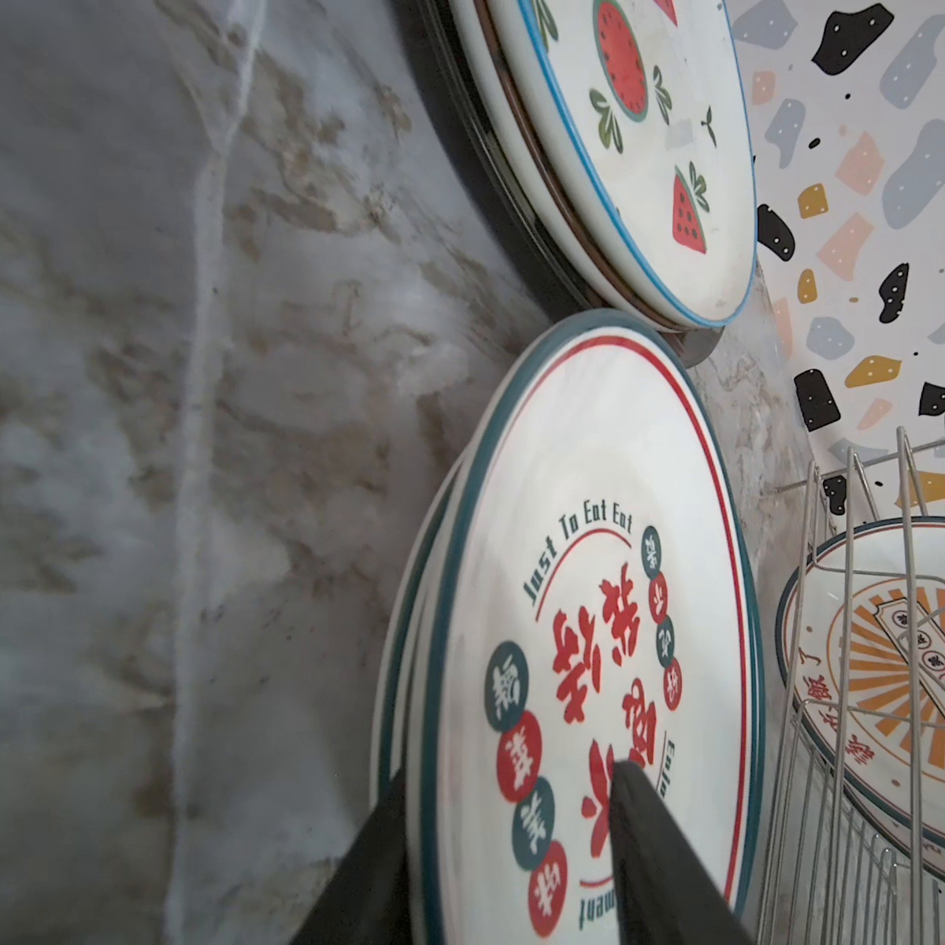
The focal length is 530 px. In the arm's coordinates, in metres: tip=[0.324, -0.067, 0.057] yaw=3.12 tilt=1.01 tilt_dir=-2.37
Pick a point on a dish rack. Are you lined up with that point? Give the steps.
Dish rack: pixel (818, 868)
Spot straight below the gripper: (358, 754)
Error right in the image ≈ 0.368 m
Error up in the image ≈ -0.139 m
Image right, in the arm's axes = (cos(yaw), sin(yaw)) = (cos(3.12), sin(3.12)) = (-1.000, 0.022)
Image up, in the arm's axes = (-sin(yaw), cos(yaw)) = (-0.022, -1.000)
Move = error right × image right + error up × image up = 0.368 × (-1.000, 0.022) + (-0.139) × (-0.022, -1.000) = (-0.365, 0.147) m
New position = tip + move = (0.324, -0.067) + (-0.365, 0.147) = (-0.041, 0.080) m
Length of the move = √((-0.365)² + 0.147²) = 0.393 m
Lined up (within 0.02 m)? 0.393 ≥ 0.02, so no
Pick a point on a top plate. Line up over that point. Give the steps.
Top plate: pixel (624, 70)
Spot straight below the gripper: (358, 754)
Error right in the image ≈ 0.078 m
Error up in the image ≈ 0.218 m
Image right, in the arm's axes = (cos(yaw), sin(yaw)) = (cos(3.12), sin(3.12)) = (-1.000, 0.022)
Image up, in the arm's axes = (-sin(yaw), cos(yaw)) = (-0.022, -1.000)
Move = error right × image right + error up × image up = 0.078 × (-1.000, 0.022) + 0.218 × (-0.022, -1.000) = (-0.083, -0.216) m
New position = tip + move = (0.324, -0.067) + (-0.083, -0.216) = (0.241, -0.283) m
Length of the move = √((-0.083)² + (-0.216)²) = 0.231 m
Already lined up (within 0.02 m)? 0.231 ≥ 0.02, so no
